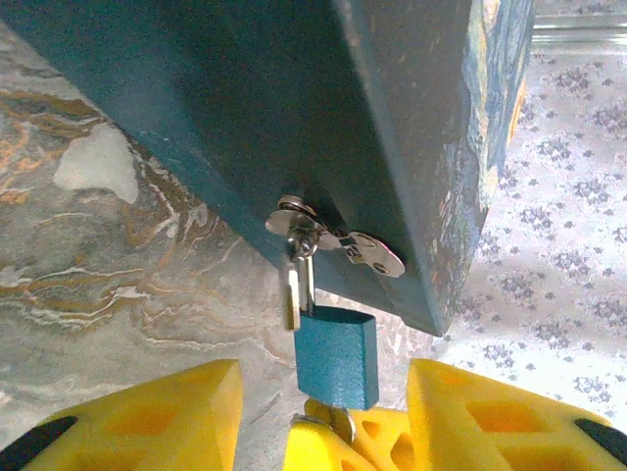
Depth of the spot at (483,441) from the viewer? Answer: 5.7 cm
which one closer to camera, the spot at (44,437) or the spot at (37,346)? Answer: the spot at (44,437)
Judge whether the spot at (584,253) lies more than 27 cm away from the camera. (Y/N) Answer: Y
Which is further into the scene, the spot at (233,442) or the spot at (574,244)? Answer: the spot at (574,244)
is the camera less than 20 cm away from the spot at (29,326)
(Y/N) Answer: Y
